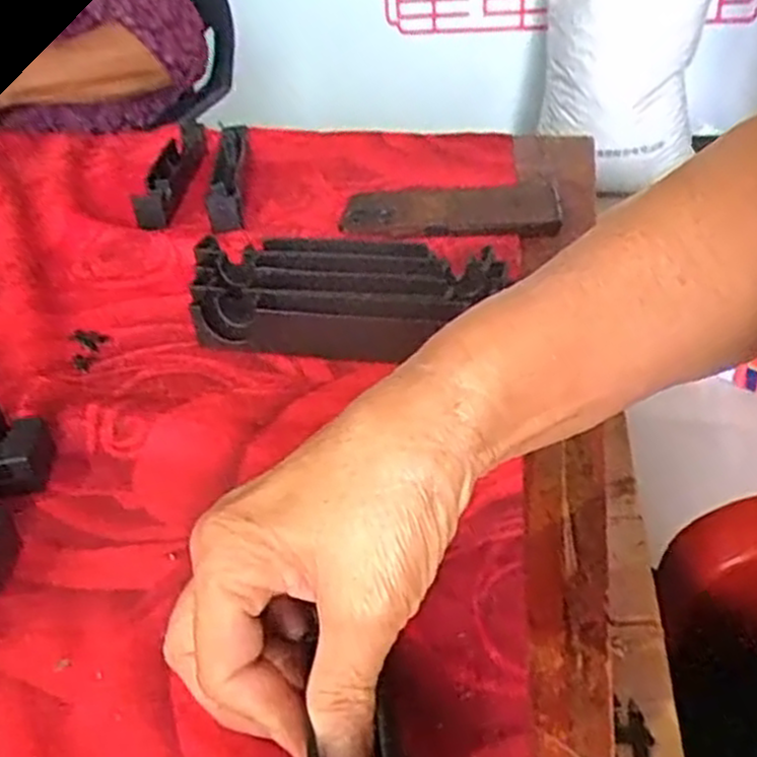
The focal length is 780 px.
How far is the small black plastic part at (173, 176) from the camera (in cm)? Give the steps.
Opposite edges: (198, 123), (142, 229)
Real size ≈ 10.8 cm
Apparent size = √((198 − 142)² + (229 − 123)²) = 120 px
Distance = focal length × real size / apparent size = 780 × 10.8 / 120 = 70.2 cm
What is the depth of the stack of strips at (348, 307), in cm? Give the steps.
Opposite edges: (196, 266), (508, 285)
Real size ≈ 19.3 cm
Apparent size = √((508 − 196)² + (285 − 266)²) = 313 px
Distance = focal length × real size / apparent size = 780 × 19.3 / 313 = 48.1 cm
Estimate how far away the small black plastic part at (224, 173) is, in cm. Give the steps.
Opposite edges: (230, 126), (223, 233)
Real size ≈ 9.2 cm
Apparent size = √((230 − 223)² + (233 − 126)²) = 107 px
Distance = focal length × real size / apparent size = 780 × 9.2 / 107 = 67.1 cm
